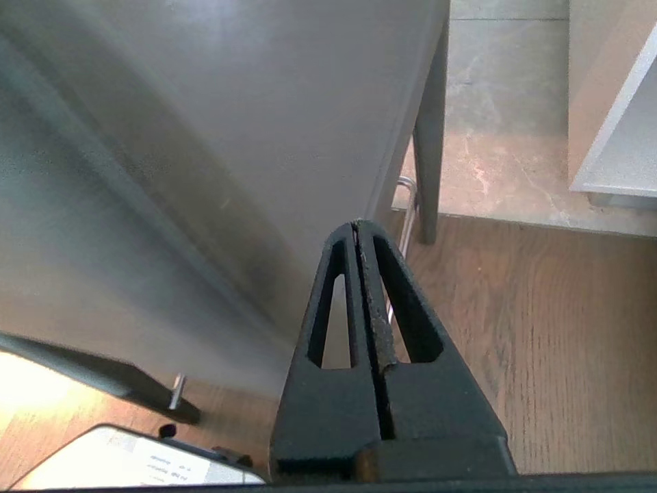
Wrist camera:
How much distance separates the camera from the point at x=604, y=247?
79.4 cm
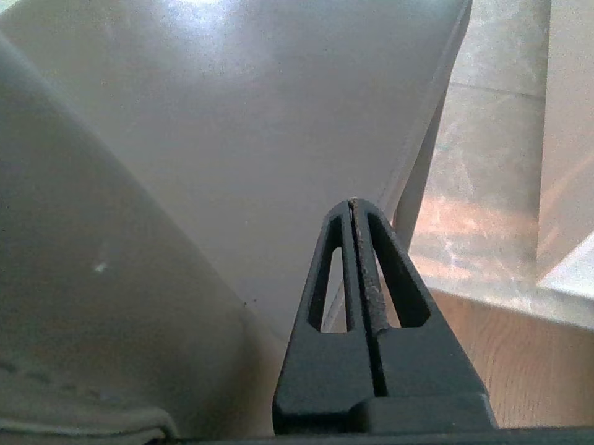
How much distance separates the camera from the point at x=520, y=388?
65.8 cm
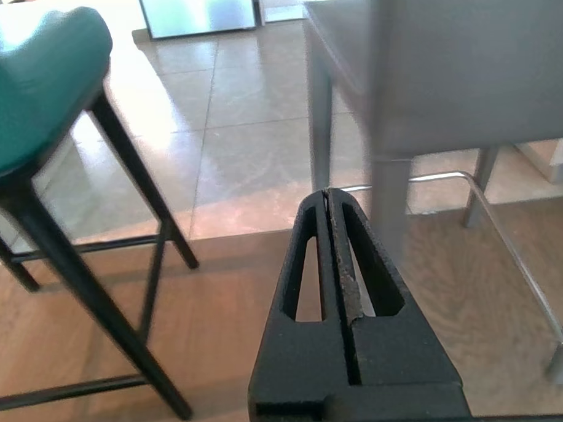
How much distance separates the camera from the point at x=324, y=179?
84.3 cm
